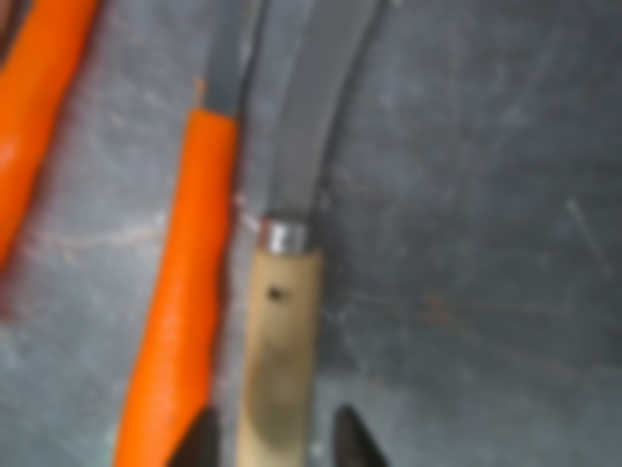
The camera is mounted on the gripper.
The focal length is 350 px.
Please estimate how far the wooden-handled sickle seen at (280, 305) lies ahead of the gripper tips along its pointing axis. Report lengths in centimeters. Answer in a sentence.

For the fingertips to be even with the wooden-handled sickle seen at (280, 305), the arm must advance 1.6 centimeters.

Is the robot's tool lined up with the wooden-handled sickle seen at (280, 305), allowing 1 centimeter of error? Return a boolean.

False

